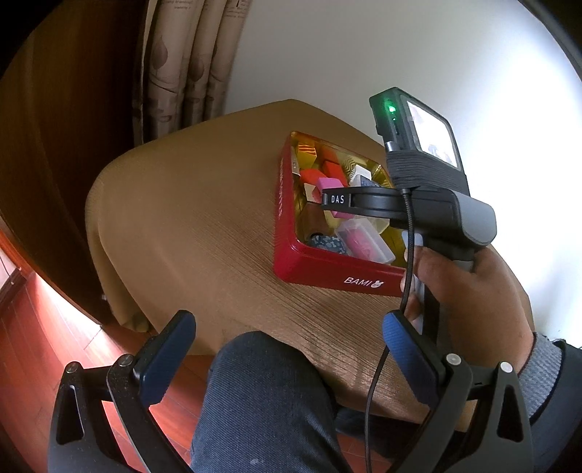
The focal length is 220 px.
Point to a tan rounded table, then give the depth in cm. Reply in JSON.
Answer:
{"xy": [181, 218], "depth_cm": 24.2}

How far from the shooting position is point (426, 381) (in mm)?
62

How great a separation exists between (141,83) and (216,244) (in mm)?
529

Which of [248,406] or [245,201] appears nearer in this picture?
[248,406]

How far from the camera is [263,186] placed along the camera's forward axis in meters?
0.32

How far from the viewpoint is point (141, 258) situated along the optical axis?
23.1cm

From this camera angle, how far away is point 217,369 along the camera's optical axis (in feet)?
0.62

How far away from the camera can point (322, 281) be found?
22.9 centimetres

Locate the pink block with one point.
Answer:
[329,182]

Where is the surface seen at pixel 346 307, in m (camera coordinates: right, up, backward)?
(0.063, -0.066, -0.237)

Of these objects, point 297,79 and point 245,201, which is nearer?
point 245,201

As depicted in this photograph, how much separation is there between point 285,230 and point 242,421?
0.18 metres

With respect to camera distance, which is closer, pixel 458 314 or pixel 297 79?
pixel 458 314

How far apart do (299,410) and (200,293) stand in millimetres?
150

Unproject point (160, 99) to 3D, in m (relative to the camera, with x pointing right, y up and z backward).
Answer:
(-0.384, 0.439, -0.470)

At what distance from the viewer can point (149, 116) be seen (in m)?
0.50

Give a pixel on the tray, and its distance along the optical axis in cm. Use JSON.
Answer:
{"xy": [327, 269], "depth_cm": 21.1}

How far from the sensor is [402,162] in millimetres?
127

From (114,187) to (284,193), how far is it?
0.24 m

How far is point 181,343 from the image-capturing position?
87mm

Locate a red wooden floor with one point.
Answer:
[32,346]
